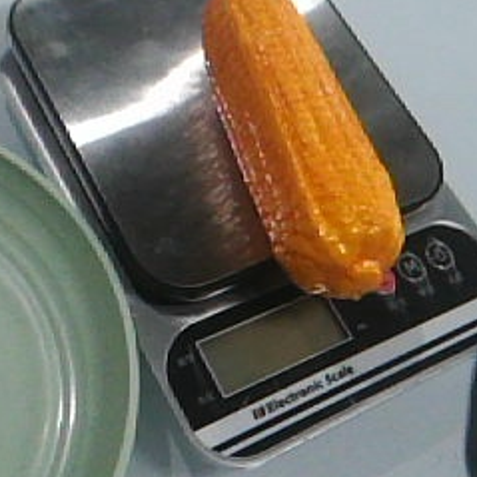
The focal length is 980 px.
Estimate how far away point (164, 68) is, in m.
0.38
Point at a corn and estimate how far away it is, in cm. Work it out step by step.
Location: (320, 184)
Opposite edges: (238, 157), (353, 112)
Apparent size = √((353 - 238)² + (157 - 112)²) = 123 px
Real size ≈ 4.3 cm
Distance = focal length · real size / apparent size = 980 · 4.3 / 123 = 34.3 cm
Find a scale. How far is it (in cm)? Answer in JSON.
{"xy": [262, 364], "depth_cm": 33.4}
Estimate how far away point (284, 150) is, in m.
0.33
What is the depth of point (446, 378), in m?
0.38
